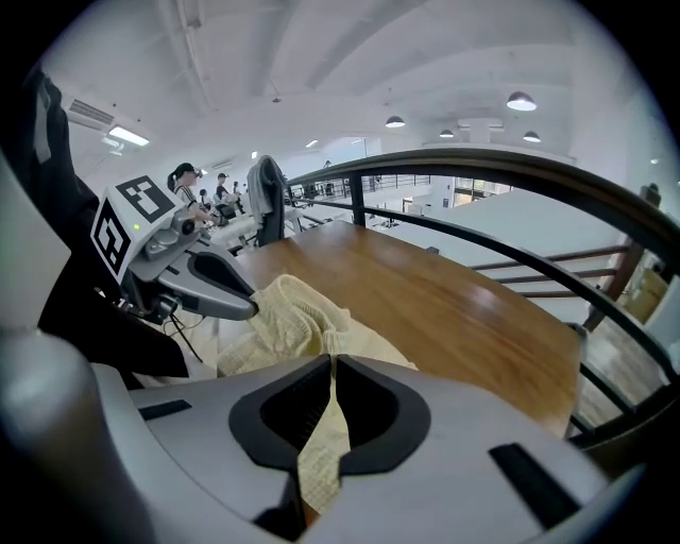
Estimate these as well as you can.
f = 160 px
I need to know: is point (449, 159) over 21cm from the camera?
yes
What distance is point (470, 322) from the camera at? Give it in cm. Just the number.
23.3
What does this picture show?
Robot-style grippers are holding a pale yellow cloth over a brown wooden table in a large white room.
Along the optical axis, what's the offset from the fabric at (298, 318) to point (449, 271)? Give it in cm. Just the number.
21.0
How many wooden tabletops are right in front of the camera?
There is one wooden tabletop.
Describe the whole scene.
A close gripper and another one on the left, which has black-and-white square markers on it, hold a pale yellow cloth at a wooden table. A dark railing curves along the table's far side, with an open area beyond it. Several people are in the background on the left, under a white ceiling with hanging lamps.
